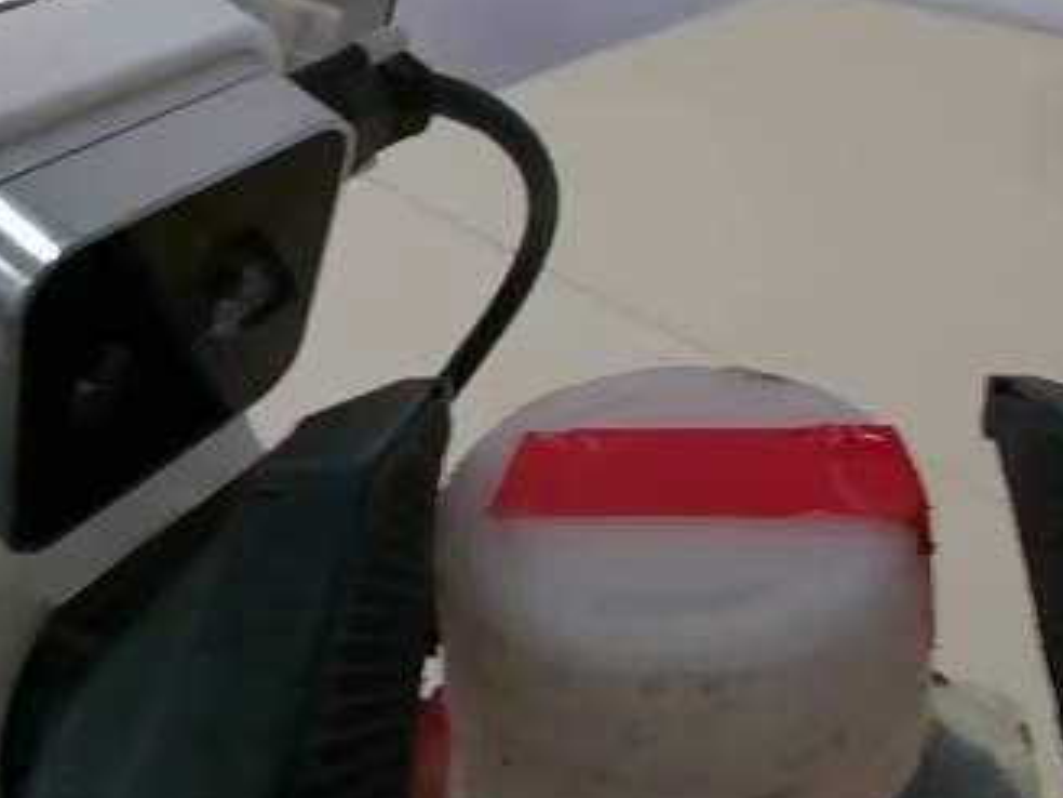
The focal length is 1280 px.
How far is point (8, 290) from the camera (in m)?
0.106
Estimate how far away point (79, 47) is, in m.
0.120
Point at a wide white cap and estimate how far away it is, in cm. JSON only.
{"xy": [688, 702], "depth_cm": 8.9}
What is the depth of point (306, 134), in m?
0.125
